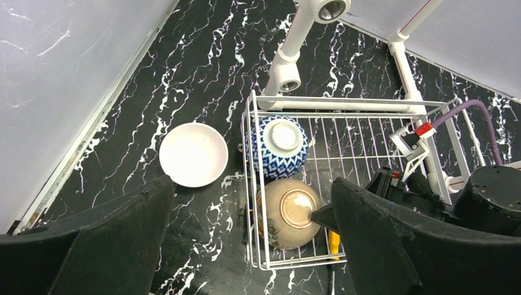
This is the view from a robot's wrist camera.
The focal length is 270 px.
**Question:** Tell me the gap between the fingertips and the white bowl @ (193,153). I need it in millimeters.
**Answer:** 344 mm

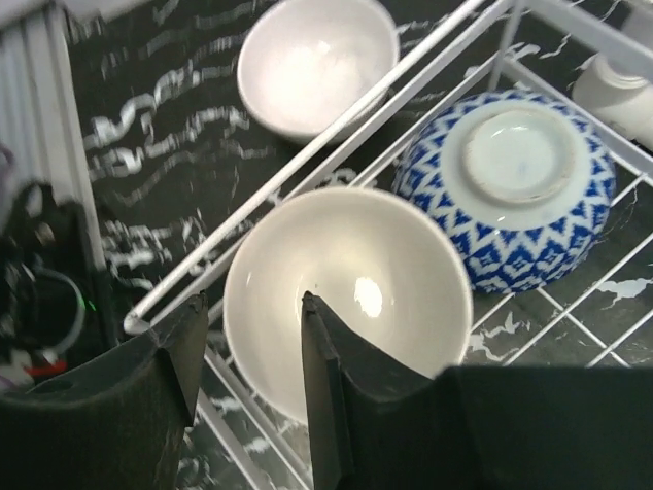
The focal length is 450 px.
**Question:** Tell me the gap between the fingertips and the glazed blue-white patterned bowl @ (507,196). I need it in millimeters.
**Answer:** 138 mm

